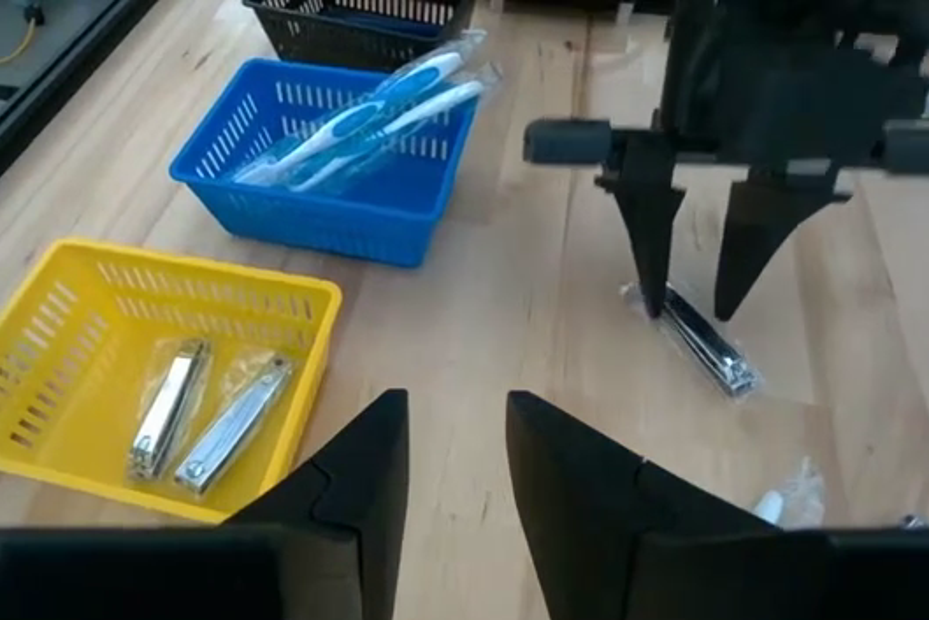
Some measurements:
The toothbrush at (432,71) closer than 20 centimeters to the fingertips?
No.
